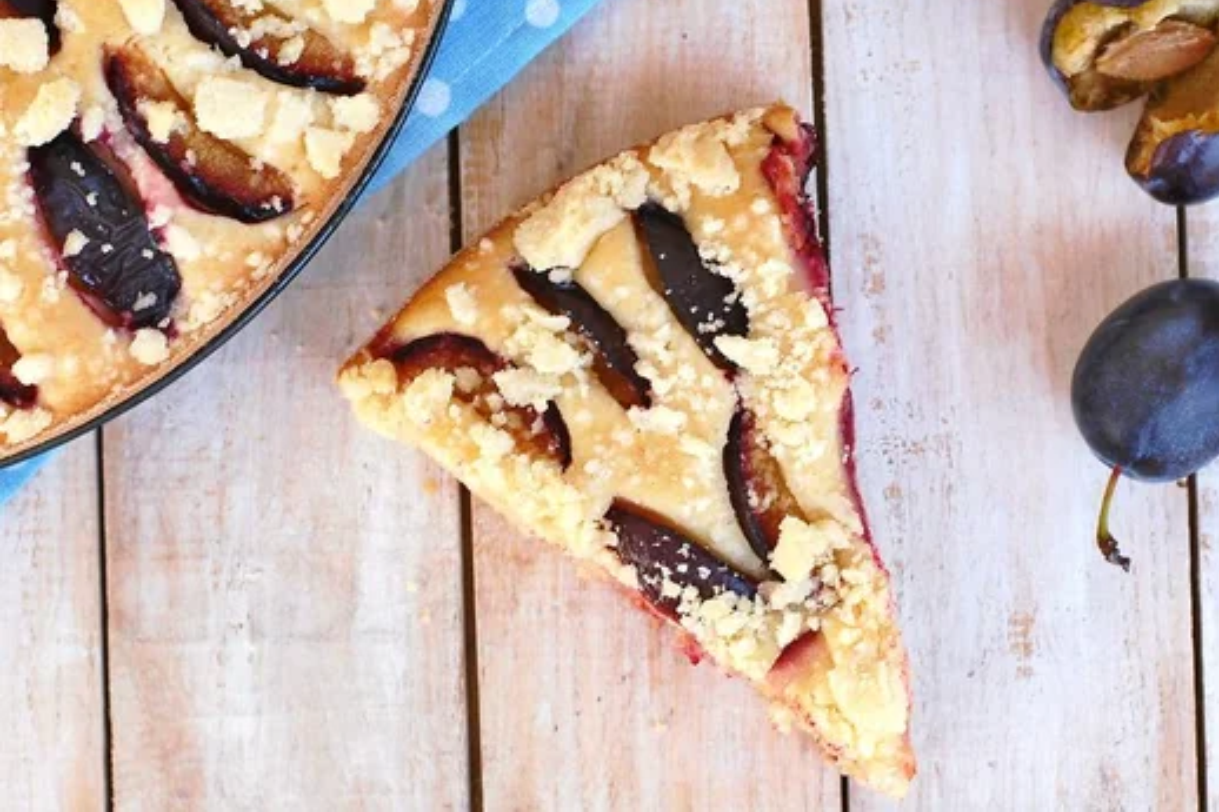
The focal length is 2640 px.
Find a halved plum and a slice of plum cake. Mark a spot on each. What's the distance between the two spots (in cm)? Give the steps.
Halved plum: pixel (1130, 29), depth ≈ 50.0 cm
Slice of plum cake: pixel (674, 417), depth ≈ 49.5 cm
Offset across the image ≈ 11.3 cm
Depth offset = 50.0 − 49.5 = 0.5 cm
Straight-line distance = √(offset across the image² + depth offset²) = √(11.3² + 0.5²) = 11.3 cm
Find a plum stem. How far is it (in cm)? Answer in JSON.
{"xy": [1104, 526], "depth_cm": 51.5}
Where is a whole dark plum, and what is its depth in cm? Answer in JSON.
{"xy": [1173, 382], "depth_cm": 49.6}
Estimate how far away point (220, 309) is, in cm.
46.1
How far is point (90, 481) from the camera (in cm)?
53.1
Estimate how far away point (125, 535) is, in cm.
53.0
